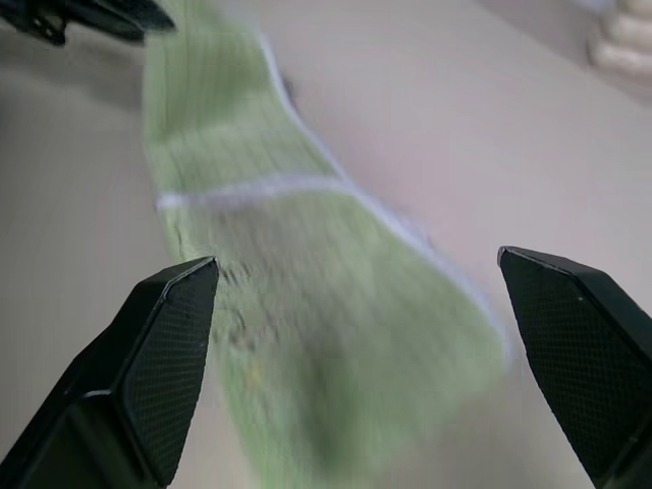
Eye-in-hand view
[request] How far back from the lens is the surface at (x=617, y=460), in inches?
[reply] 2.5 inches
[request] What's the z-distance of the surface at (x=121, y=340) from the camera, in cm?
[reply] 6.2 centimetres
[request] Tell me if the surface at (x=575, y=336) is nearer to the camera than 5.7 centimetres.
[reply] no
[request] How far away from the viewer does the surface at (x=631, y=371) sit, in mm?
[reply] 60 millimetres
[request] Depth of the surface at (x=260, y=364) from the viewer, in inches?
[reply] 7.1 inches
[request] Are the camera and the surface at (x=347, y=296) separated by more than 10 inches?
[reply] no
